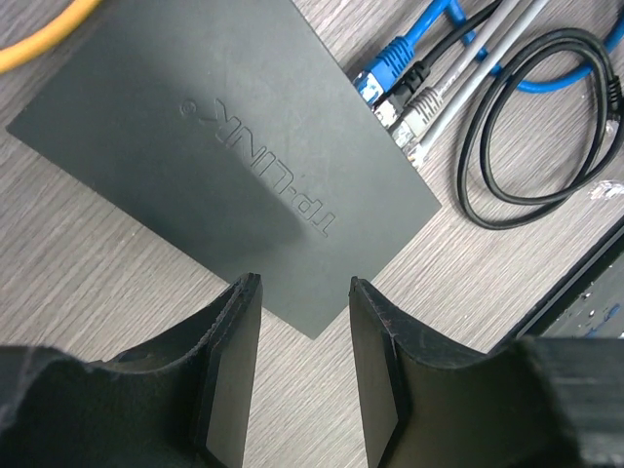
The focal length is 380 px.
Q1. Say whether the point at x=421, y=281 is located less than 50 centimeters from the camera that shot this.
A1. Yes

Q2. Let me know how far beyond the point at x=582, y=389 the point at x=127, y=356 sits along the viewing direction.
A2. 4.0 centimeters

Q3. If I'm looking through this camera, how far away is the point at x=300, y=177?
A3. 16.5 centimeters

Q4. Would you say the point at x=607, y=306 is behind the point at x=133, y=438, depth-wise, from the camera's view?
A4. Yes

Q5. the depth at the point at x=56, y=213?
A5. 15.6 centimeters

